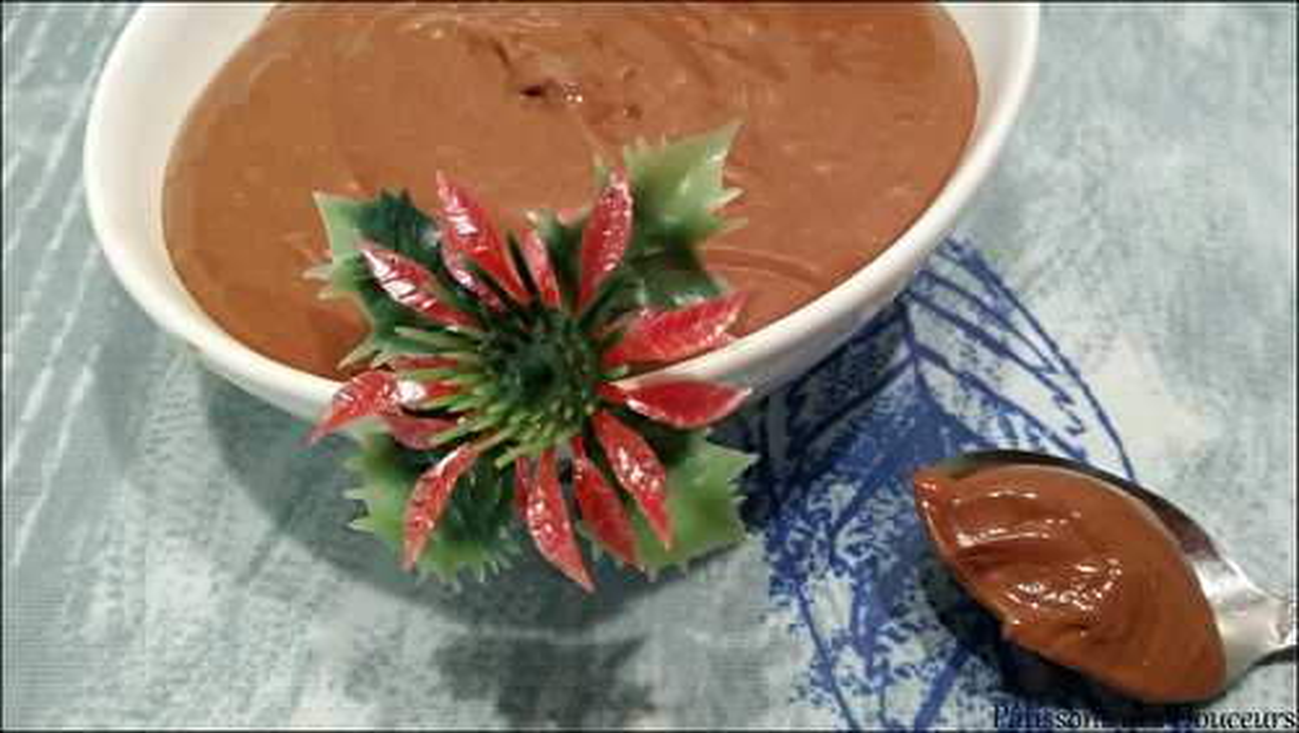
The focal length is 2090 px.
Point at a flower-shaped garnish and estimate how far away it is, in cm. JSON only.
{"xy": [533, 380], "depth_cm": 27.1}
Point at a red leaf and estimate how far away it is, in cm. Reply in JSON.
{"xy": [684, 401], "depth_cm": 26.9}
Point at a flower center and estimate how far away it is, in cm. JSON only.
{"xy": [544, 372], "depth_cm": 27.1}
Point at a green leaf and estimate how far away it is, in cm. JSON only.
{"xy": [658, 222], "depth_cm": 27.6}
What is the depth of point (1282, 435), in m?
0.340
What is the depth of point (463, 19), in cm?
34.0
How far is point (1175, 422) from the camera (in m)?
0.343
